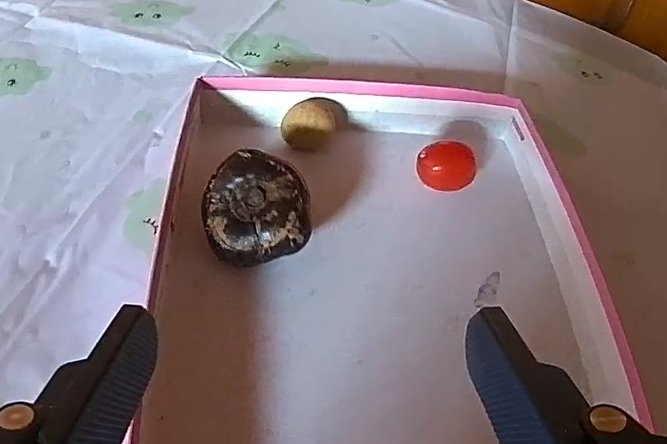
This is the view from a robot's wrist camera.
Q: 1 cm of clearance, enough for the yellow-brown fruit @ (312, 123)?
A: no
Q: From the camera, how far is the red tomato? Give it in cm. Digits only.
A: 25.7
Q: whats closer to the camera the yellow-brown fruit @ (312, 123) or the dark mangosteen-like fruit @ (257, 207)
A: dark mangosteen-like fruit
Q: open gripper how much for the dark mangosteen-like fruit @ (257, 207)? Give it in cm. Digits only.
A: 4.8
